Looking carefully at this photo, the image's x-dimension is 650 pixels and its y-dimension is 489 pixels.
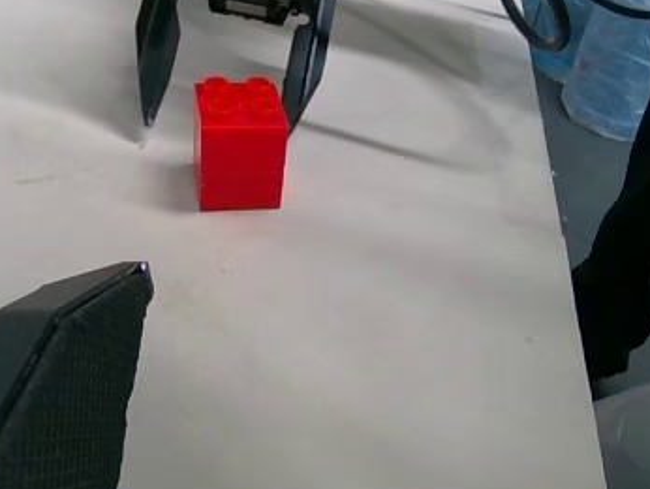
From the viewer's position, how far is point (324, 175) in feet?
1.022

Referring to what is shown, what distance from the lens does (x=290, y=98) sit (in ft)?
1.025

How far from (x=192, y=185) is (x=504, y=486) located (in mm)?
160

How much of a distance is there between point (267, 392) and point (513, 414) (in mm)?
77

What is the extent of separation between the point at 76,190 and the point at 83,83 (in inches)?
2.96

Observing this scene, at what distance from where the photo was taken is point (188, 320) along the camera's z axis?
24.1 cm

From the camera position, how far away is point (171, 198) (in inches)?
11.12

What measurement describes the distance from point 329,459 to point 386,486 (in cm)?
1.7

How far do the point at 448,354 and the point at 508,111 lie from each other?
16.7 cm

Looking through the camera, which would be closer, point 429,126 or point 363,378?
point 363,378

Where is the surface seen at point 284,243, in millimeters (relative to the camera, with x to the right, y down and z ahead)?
(-15, 0, 275)

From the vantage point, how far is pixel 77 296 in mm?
84

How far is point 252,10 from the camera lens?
0.337 metres

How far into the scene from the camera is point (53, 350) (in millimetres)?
72

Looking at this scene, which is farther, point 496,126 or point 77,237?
point 496,126

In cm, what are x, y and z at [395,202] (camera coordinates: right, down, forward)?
(2.9, -1.7, 30.4)

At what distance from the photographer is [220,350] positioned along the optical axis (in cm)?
23.5

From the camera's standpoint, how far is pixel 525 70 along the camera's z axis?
402 mm

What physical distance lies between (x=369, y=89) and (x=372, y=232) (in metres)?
0.109

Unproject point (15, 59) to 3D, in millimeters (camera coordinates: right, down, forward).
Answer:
(-140, -84, 338)
